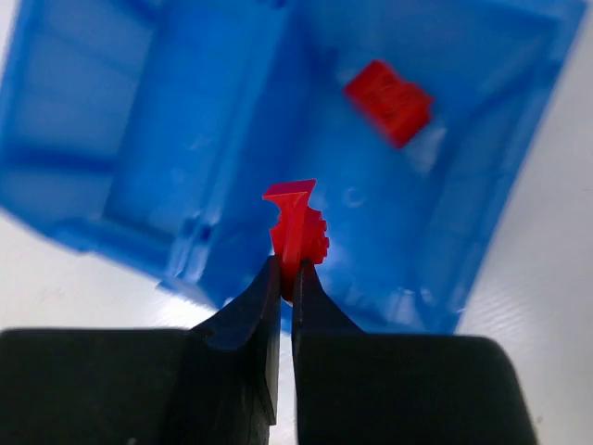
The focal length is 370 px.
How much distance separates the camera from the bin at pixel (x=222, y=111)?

approximately 20.1 centimeters

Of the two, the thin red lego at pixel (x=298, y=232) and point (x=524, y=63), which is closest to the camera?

the thin red lego at pixel (x=298, y=232)

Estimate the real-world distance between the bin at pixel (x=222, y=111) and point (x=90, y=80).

approximately 14.5 centimeters

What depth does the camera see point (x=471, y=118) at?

approximately 26.4 centimeters

